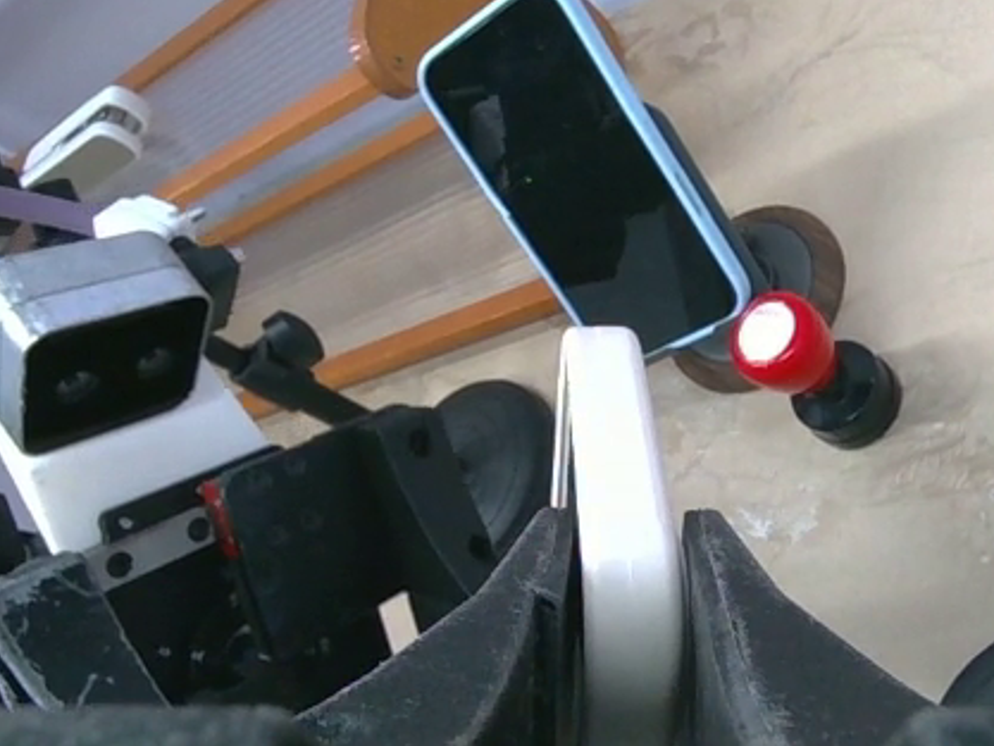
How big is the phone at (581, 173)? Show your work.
Real size ≈ 14.9 cm
Opposite edges: (480, 16), (690, 342)
Size in pixels = √((690 - 480)² + (342 - 16)²) = 388 px
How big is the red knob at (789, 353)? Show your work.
Real size ≈ 3.9 cm
Opposite edges: (746, 309), (821, 385)
Size in pixels = √((821 - 746)² + (385 - 309)²) = 107 px
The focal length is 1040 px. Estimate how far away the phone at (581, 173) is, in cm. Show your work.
Depth = focal length × real size / size in pixels = 1040 × 14.9 / 388 = 39.9 cm
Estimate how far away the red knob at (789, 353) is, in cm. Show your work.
Depth = focal length × real size / size in pixels = 1040 × 3.9 / 107 = 37.9 cm
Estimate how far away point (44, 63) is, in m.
0.72
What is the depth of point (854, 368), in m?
0.41
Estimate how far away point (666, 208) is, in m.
0.40
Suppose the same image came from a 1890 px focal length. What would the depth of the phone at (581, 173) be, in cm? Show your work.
Depth = focal length × real size / size in pixels = 1890 × 14.9 / 388 = 72.6 cm
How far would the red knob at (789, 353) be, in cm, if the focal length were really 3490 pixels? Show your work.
Depth = focal length × real size / size in pixels = 3490 × 3.9 / 107 = 127.2 cm
